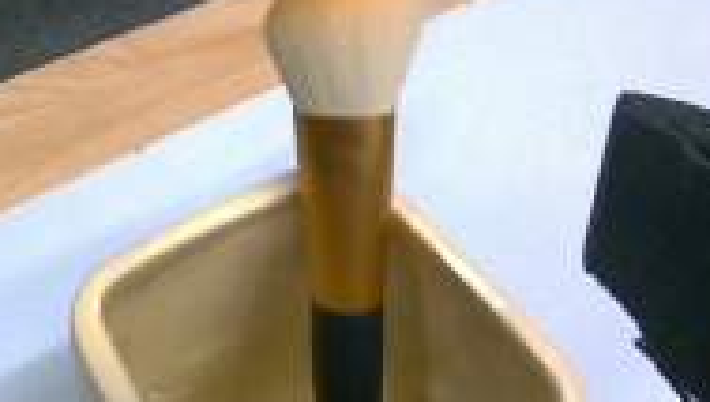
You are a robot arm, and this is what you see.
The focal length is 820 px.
Compare the depth of the spot at pixel x=655, y=381 and the spot at pixel x=527, y=381; which is closer to the camera? -> The spot at pixel x=527, y=381.
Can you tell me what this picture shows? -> A makeup brush with pale bristles stands upright in a cream, square-shaped container on a pale surface, with a black object off to the right.
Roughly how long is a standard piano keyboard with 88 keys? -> About 1.2 metres
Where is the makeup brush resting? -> In the cream container
Say how far the makeup brush @ x=347, y=201 is from the cream square cup @ x=231, y=377. -> 2.8 inches.
Tell me how far into the scene the makeup brush @ x=347, y=201 sits, measured from the camera. -> 7.1 inches.
I'm trying to figure out if the cream square cup @ x=231, y=377 or the spot at pixel x=452, y=306 is closer to the camera. Which? -> The spot at pixel x=452, y=306.
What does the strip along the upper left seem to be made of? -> It looks like light-coloured wood.
